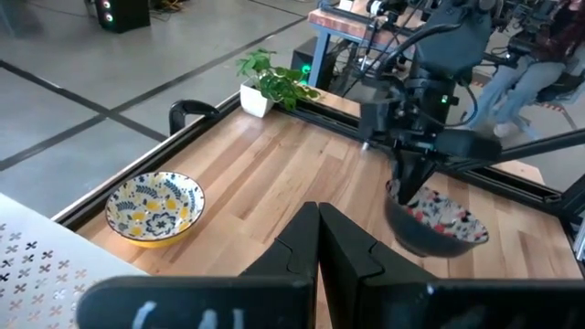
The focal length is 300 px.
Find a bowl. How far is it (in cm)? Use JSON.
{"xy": [155, 205], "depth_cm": 43.2}
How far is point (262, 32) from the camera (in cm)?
354.5
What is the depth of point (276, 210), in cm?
48.7
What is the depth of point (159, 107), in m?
2.060
